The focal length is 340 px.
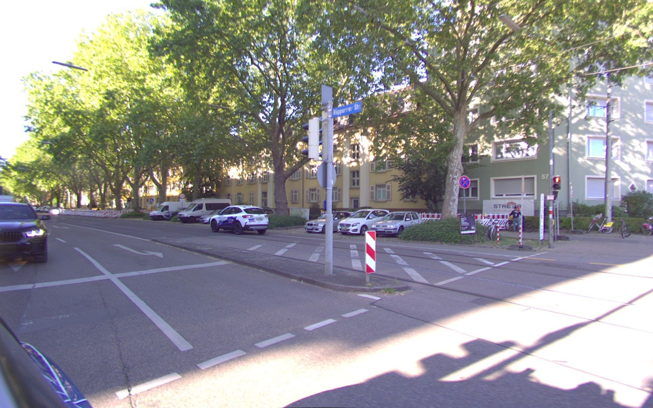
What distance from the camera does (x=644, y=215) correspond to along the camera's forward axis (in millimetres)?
21978

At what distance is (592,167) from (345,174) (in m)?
21.6

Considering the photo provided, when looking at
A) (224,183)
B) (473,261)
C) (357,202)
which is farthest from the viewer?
(224,183)

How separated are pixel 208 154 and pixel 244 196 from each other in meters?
20.3

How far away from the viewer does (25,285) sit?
730cm

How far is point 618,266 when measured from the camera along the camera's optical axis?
9383mm

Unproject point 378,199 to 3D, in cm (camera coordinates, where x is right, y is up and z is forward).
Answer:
(595, 31, 3541)

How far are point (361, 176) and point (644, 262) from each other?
27035 millimetres

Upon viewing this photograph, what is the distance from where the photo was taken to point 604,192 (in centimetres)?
2492

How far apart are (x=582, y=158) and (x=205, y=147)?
3055 cm

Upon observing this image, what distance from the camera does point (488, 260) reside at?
10.3 metres

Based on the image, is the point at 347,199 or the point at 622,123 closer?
the point at 622,123

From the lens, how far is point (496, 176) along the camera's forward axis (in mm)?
26565

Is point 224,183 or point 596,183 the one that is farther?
point 224,183

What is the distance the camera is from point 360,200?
36606 millimetres

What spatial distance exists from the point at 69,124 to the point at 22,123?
14.2m

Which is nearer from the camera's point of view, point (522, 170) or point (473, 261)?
point (473, 261)

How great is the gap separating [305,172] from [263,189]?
927cm

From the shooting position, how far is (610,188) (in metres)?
20.2

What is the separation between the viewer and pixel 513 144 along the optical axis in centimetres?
2836

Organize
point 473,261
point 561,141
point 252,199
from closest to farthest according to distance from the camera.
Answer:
point 473,261
point 561,141
point 252,199

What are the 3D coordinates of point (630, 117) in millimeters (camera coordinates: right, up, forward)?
(22842, 6181, 25119)

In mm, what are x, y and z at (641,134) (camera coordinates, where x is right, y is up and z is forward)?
(23880, 4966, 25315)
